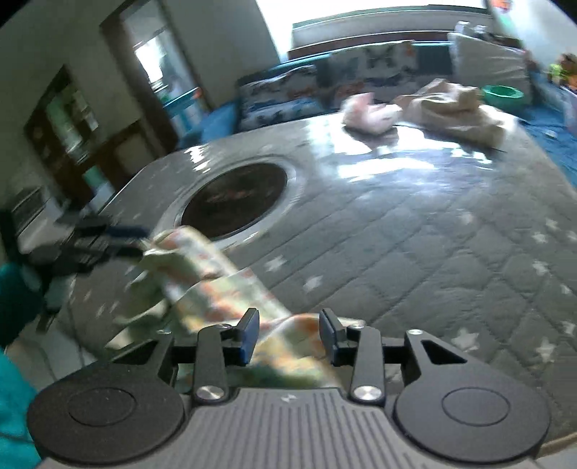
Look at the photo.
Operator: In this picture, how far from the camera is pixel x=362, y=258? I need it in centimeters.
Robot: It's 28.4 centimeters away.
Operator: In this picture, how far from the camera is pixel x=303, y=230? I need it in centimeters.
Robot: It's 34.6 centimeters away.
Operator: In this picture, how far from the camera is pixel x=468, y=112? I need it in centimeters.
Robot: It's 38.8 centimeters away.
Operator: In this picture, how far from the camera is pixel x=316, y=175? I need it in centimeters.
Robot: It's 43.2 centimeters away.
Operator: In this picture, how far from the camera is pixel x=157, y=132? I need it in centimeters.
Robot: It's 243.8 centimeters away.
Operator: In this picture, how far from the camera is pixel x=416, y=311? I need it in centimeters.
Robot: It's 21.9 centimeters away.
